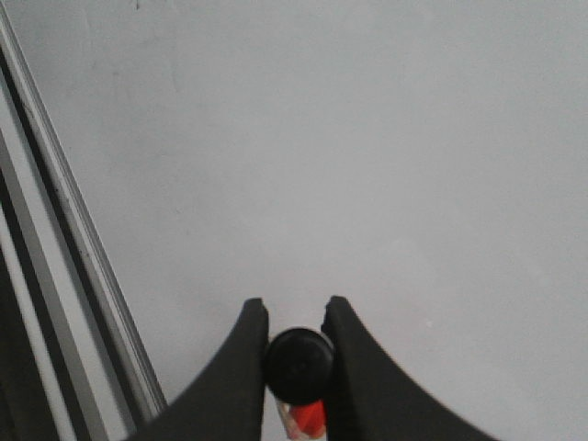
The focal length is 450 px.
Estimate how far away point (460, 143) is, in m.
0.18
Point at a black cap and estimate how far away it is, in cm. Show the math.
Pixel: (299, 356)
Edge pixels: (286, 401), (309, 330)
Apparent span = √((309 − 286)² + (401 − 330)²) = 75 px
True span ≈ 1.4 cm
Depth = focal length × true span / apparent span = 450 × 1.4 / 75 = 8.4 cm
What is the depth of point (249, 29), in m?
0.25
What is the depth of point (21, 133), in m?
0.37
